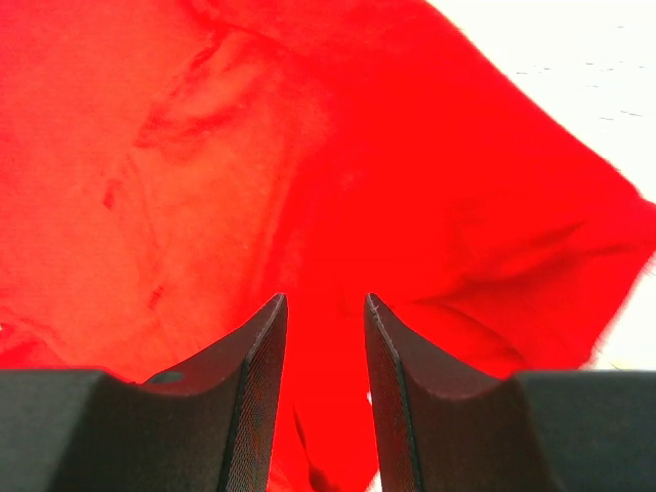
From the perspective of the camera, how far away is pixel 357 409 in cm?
23.7

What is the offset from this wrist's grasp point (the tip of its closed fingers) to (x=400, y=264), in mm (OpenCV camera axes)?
(39, -12, 63)

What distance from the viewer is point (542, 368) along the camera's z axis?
19.1 centimetres

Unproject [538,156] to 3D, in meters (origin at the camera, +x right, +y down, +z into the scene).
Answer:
(0.096, -0.043, 0.182)

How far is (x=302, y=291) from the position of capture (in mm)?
237

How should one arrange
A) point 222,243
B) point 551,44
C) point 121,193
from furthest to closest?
1. point 121,193
2. point 222,243
3. point 551,44

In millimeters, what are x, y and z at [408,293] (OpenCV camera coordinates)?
(42, 23, 212)

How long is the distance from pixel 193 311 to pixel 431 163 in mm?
177

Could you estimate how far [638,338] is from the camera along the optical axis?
18.7 centimetres

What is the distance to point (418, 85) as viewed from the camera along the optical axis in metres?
0.20

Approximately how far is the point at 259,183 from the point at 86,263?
0.513 feet

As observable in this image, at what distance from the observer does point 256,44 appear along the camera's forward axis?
22.1 cm

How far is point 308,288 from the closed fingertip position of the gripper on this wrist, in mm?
87

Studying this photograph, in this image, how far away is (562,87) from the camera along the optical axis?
0.18 metres

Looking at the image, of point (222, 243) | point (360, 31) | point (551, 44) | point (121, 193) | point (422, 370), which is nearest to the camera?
point (422, 370)

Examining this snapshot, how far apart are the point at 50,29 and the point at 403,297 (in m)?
0.29

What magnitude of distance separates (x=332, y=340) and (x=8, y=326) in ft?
0.93

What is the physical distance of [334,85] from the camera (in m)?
0.21

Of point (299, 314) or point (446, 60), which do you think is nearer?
point (446, 60)

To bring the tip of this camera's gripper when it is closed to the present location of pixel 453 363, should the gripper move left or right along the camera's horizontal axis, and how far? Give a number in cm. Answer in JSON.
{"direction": "right", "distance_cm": 2.7}

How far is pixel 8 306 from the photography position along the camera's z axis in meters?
0.33

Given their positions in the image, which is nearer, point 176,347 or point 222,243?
point 222,243

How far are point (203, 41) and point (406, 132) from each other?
132mm

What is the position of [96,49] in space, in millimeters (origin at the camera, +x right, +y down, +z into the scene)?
(-151, -131, 259)

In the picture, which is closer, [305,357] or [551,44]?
[551,44]

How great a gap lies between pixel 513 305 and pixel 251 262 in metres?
0.15

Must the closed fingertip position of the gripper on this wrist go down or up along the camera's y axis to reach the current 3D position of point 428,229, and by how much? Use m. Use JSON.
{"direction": "up", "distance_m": 0.030}
